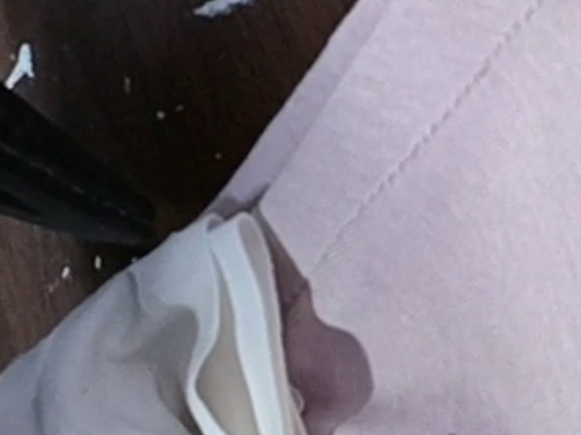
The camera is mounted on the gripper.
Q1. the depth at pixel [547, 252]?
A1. 7.5 cm.

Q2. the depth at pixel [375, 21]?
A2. 8.6 cm.

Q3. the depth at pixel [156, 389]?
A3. 9.8 cm.

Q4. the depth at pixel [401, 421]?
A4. 8.7 cm.

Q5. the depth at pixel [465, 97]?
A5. 8.0 cm.

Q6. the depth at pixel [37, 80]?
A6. 13.0 cm.

